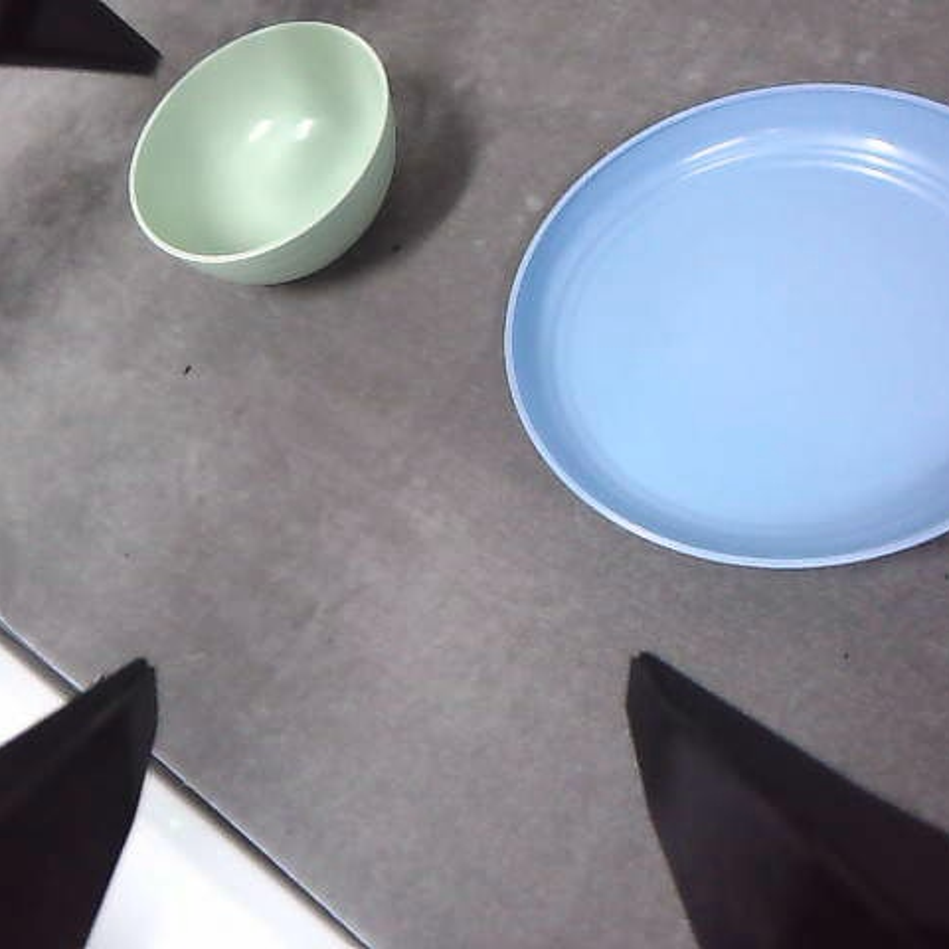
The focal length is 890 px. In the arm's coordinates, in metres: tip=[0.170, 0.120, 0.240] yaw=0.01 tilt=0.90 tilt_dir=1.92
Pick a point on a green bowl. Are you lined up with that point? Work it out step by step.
Green bowl: at (263, 151)
Going straight down, the gripper lands at: (640, 827)
Offset right in the picture ≈ -0.152 m
Offset up in the picture ≈ 0.336 m
Picture right, in the arm's axes = (cos(yaw), sin(yaw)) = (cos(0.01), sin(0.01)) = (1.000, 0.010)
Picture up, in the arm's axes = (-sin(yaw), cos(yaw)) = (-0.010, 1.000)
Move = offset right × picture right + offset up × picture up = -0.152 × (1.000, 0.010) + 0.336 × (-0.010, 1.000) = (-0.155, 0.334) m
Target = tip + move = (0.170, 0.120) + (-0.155, 0.334) = (0.015, 0.454) m
Distance to move = √((-0.155)² + 0.334²) = 0.368 m
Lined up (within 0.02 m)? 0.368 ≥ 0.02, so no
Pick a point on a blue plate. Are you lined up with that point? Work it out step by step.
Blue plate: at (781, 317)
Going straight down, the gripper lands at: (640, 827)
Offset right in the picture ≈ 0.077 m
Offset up in the picture ≈ 0.184 m
Picture right, in the arm's axes = (cos(yaw), sin(yaw)) = (cos(0.01), sin(0.01)) = (1.000, 0.010)
Picture up, in the arm's axes = (-sin(yaw), cos(yaw)) = (-0.010, 1.000)
Move = offset right × picture right + offset up × picture up = 0.077 × (1.000, 0.010) + 0.184 × (-0.010, 1.000) = (0.075, 0.185) m
Target = tip + move = (0.170, 0.120) + (0.075, 0.185) = (0.245, 0.305) m
Distance to move = √(0.075² + 0.185²) = 0.200 m
Lined up (within 0.02 m)? 0.200 ≥ 0.02, so no
